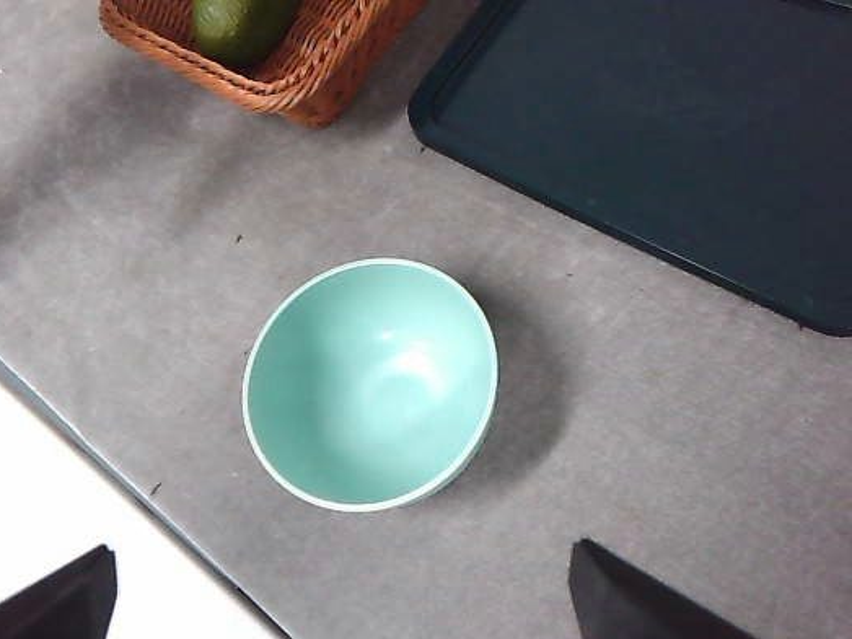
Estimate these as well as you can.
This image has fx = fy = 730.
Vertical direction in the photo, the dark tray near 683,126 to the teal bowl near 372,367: down.
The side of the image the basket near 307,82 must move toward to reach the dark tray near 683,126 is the right.
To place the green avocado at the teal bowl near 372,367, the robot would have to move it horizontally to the right in the image.
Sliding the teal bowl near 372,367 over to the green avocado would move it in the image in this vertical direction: up.
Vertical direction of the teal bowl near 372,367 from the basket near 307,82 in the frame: down
